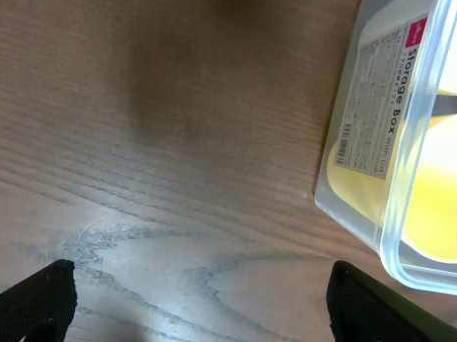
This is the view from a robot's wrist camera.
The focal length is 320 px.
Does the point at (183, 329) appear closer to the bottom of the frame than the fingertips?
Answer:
Yes.
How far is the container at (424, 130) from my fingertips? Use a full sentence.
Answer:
The container at (424, 130) is located 0.117 meters from the end effector's fingertips.
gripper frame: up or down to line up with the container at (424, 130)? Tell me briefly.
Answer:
Move up.
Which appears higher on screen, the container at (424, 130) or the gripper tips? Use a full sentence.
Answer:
The container at (424, 130) is higher in the image.
